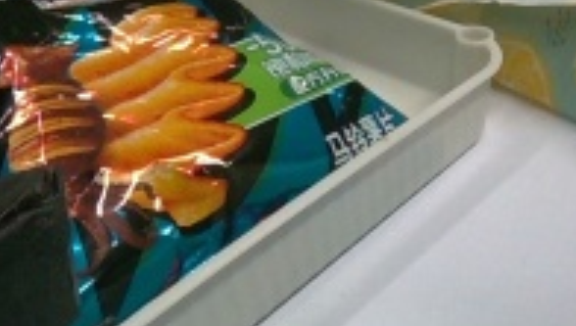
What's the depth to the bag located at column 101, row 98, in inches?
About 8.1in.
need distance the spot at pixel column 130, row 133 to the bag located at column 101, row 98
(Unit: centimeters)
Close to 1.6cm.
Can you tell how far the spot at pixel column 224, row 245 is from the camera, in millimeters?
201mm, roughly.
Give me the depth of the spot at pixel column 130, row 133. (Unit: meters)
Estimated at 0.200m.
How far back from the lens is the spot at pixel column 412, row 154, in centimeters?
It's about 24.0cm away.
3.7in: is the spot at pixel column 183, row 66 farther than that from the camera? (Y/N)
Y
